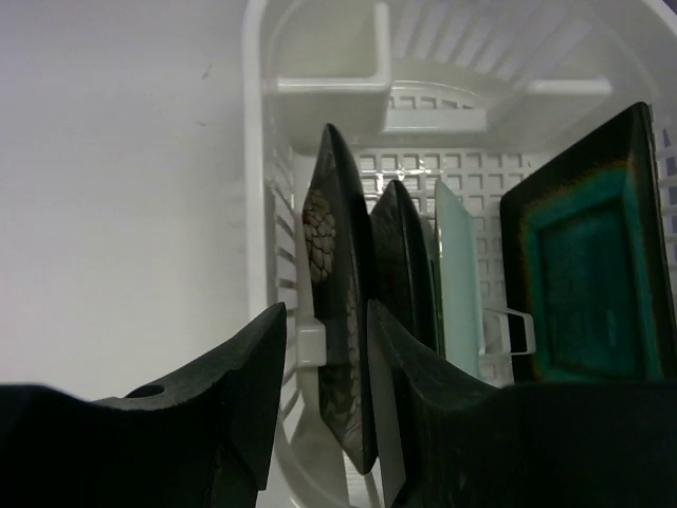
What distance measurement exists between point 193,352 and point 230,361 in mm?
328

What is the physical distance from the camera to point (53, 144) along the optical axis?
39.7 cm

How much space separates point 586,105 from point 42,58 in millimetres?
508

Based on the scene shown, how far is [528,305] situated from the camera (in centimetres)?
38.3

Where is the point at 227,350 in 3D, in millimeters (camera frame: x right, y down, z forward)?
(-27, 22, 98)

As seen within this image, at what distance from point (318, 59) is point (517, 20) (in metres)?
0.168

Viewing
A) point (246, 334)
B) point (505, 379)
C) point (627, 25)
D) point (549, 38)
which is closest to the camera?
point (246, 334)

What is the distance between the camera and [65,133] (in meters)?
0.399

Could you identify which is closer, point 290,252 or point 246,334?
point 246,334

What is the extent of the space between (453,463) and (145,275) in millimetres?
401

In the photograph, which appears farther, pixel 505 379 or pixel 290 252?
pixel 505 379

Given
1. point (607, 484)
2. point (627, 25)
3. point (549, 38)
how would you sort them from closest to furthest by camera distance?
point (607, 484), point (627, 25), point (549, 38)

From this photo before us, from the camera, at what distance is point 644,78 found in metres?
0.310

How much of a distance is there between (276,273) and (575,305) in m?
0.223

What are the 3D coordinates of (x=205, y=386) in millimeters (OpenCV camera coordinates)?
(-25, 24, 76)

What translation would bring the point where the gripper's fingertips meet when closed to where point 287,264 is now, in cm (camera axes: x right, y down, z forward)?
(-3.5, -1.4, 16.8)

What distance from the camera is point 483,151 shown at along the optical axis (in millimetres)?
426

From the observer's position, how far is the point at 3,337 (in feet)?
1.237

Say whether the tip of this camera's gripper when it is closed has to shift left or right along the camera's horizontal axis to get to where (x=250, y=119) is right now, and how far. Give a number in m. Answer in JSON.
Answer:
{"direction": "left", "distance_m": 0.049}

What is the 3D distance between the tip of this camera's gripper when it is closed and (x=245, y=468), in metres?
0.070

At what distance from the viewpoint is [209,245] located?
0.402m

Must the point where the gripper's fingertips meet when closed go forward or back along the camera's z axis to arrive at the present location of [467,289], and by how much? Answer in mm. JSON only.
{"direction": "forward", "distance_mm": 139}

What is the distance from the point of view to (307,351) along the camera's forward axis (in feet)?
1.145

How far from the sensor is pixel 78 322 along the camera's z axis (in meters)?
0.384

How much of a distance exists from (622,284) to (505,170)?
0.657 ft

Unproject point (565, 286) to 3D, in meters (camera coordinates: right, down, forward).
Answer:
(0.176, 0.023, 0.325)

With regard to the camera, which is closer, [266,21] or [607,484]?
[607,484]
